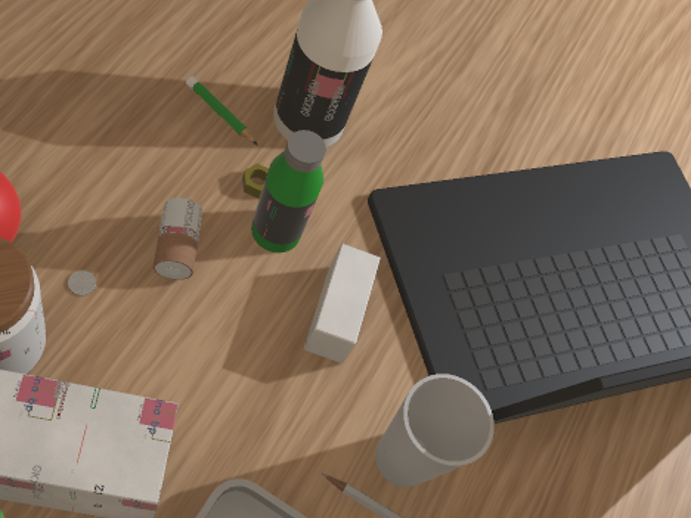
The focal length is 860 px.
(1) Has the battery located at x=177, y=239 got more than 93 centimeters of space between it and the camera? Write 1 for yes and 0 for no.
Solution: 0
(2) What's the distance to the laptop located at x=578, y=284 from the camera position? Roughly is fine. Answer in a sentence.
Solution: Seen from the camera, the laptop located at x=578, y=284 lies at a depth of 81 centimeters.
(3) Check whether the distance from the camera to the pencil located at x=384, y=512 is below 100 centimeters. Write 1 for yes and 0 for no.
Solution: 1
